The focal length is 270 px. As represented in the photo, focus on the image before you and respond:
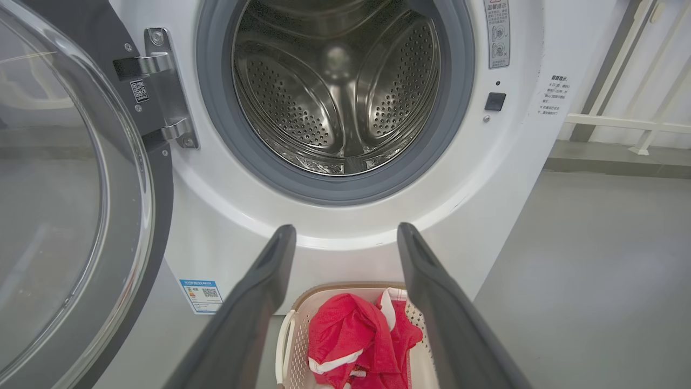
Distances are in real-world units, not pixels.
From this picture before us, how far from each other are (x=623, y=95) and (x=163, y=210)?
1763mm

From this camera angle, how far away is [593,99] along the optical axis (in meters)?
1.191

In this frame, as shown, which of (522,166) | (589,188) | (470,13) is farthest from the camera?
(589,188)

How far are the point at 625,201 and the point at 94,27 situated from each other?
5.016ft

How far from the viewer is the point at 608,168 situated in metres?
1.157

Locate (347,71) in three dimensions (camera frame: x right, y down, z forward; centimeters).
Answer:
(0.7, -28.5, 64.5)

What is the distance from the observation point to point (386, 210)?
42.9cm

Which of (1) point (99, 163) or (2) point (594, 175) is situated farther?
(2) point (594, 175)

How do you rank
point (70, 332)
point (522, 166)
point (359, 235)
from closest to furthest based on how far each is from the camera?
1. point (70, 332)
2. point (522, 166)
3. point (359, 235)

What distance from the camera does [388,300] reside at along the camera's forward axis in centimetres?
46.5

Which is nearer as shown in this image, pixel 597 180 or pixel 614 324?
pixel 614 324

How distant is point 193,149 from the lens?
361 millimetres

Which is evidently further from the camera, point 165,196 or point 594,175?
point 594,175

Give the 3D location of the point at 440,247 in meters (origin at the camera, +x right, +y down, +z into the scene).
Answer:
(0.163, 0.102, 0.449)

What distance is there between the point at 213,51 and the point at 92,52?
0.375 feet

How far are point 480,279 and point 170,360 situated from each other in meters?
0.625

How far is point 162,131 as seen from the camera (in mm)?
303

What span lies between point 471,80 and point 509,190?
0.176 metres

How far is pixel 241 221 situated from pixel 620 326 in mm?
846

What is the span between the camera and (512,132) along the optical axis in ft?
1.124

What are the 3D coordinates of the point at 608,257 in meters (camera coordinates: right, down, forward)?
(0.771, 0.206, 0.738)

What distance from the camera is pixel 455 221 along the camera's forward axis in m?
0.417

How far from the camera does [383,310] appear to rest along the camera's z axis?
452 millimetres
